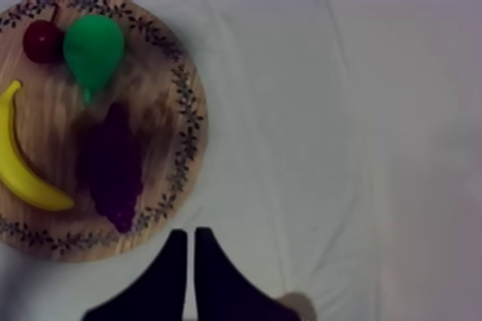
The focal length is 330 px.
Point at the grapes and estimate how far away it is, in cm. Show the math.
Pixel: (114, 166)
Edges: (111, 106), (111, 222)
Size in pixels = 222 - 106 = 116 px
Physical size ≈ 11.8 cm
Distance from the camera = focal length × physical size / size in pixels = 330 × 11.8 / 116 = 33.6 cm
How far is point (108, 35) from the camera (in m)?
0.299
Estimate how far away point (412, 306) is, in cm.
46.8
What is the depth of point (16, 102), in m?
0.315
